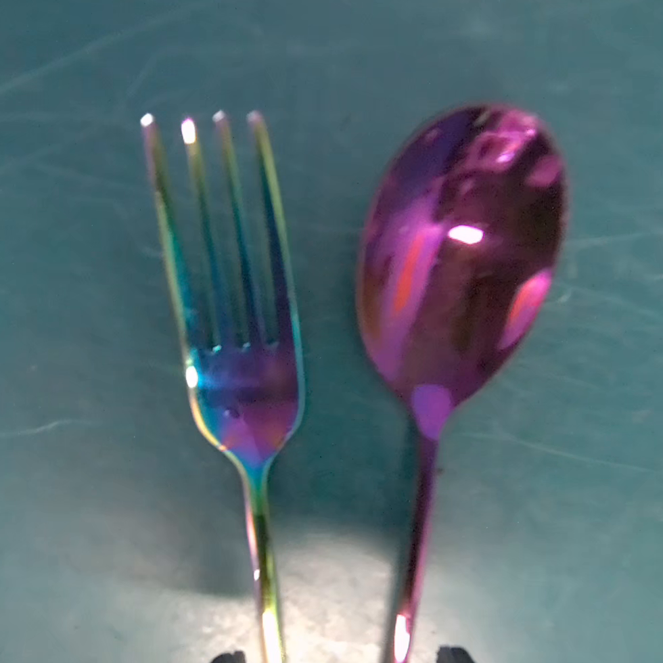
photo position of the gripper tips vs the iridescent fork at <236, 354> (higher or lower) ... lower
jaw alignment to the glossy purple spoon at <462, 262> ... right: 2 cm, up: 7 cm
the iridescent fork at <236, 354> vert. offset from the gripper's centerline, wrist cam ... up: 5 cm
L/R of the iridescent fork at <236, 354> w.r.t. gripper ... left
